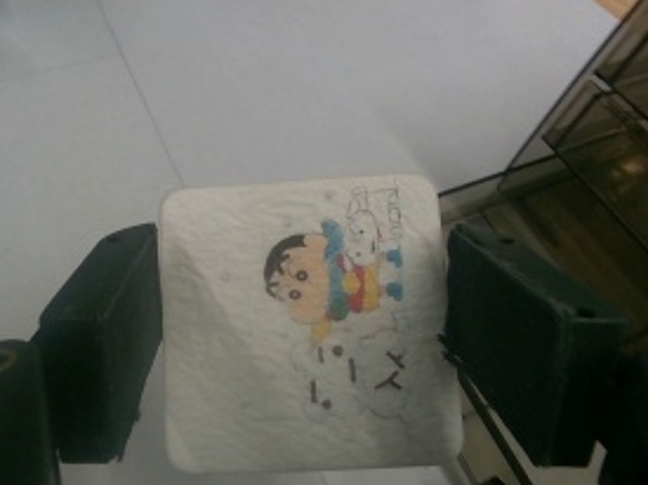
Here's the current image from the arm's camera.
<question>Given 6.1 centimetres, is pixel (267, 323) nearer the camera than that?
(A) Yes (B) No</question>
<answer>(B) No</answer>
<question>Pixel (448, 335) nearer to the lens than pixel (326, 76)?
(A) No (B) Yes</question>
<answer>(B) Yes</answer>
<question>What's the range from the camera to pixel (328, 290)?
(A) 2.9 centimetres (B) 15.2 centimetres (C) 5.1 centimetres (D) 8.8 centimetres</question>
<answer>(D) 8.8 centimetres</answer>
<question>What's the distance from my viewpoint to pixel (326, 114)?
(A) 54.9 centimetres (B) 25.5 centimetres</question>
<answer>(B) 25.5 centimetres</answer>
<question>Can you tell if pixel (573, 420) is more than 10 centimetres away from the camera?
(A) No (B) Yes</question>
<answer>(A) No</answer>
